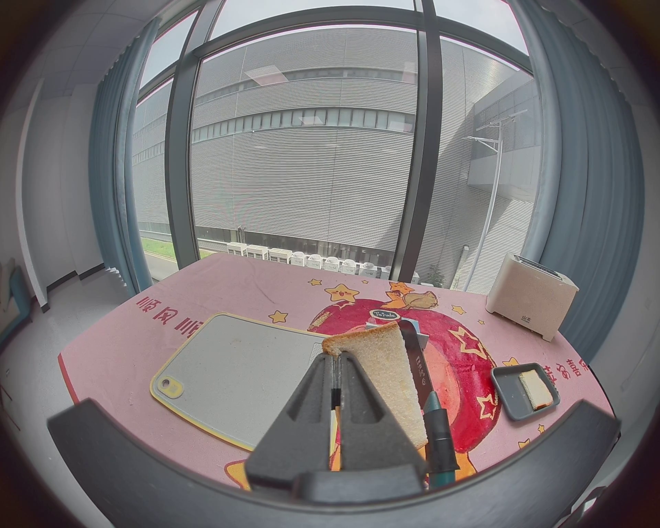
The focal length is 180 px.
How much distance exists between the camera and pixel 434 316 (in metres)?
0.367

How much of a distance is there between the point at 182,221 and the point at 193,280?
3.197 ft

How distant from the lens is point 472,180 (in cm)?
61.8

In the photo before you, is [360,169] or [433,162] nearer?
[433,162]

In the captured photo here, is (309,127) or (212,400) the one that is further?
(309,127)

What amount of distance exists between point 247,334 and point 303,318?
10.9cm

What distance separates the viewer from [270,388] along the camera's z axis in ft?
0.646

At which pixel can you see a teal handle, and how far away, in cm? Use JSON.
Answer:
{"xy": [429, 405], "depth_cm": 13.7}

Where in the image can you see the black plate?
[508,399]

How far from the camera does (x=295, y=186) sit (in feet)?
2.727

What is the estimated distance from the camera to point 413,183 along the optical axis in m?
0.692

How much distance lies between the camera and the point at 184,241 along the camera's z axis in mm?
1070

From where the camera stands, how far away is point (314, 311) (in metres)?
0.364

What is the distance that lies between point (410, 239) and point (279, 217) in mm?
658

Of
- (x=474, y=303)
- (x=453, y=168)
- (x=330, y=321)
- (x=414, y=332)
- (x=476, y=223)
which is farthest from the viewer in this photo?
(x=476, y=223)

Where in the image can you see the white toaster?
[531, 295]

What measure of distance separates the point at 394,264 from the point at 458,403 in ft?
2.374

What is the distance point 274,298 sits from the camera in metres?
0.388

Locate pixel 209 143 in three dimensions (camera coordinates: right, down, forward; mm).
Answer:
(-745, -747, 842)

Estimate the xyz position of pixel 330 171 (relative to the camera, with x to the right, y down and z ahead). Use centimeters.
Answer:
(0.3, -42.7, 76.6)

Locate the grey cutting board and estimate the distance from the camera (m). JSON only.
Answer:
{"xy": [241, 372], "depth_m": 0.210}
